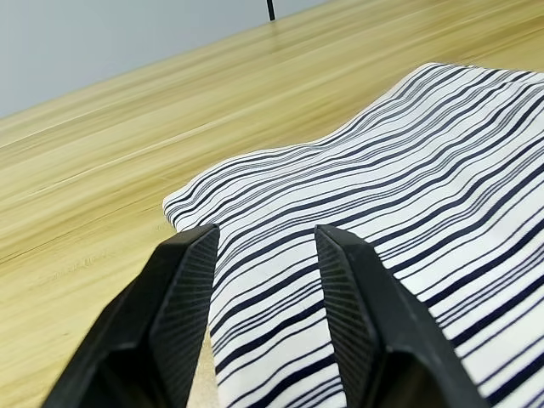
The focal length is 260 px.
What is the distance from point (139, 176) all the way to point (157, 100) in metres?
0.239

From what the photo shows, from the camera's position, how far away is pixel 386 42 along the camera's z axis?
1.322 feet

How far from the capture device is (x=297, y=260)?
15.1 cm

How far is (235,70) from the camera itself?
1.557 feet

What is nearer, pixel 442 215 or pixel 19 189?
pixel 442 215

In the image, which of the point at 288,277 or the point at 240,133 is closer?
the point at 288,277

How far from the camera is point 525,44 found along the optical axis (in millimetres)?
301

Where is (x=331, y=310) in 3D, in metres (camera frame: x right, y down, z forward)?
(0.018, 0.028, 0.078)

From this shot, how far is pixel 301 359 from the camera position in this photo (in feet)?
0.382

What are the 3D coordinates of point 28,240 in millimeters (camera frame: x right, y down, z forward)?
(-225, 21, 236)

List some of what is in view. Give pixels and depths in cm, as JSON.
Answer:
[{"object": "striped cloth", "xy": [407, 195], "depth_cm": 17.1}]

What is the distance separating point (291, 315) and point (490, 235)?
0.117m

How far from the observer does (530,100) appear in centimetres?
18.9

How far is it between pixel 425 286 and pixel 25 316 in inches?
9.87

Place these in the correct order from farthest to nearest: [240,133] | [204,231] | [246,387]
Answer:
[240,133] > [246,387] > [204,231]

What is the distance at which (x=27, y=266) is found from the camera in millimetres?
209

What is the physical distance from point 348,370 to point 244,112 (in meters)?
0.327

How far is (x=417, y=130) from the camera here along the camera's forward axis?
21.6 centimetres
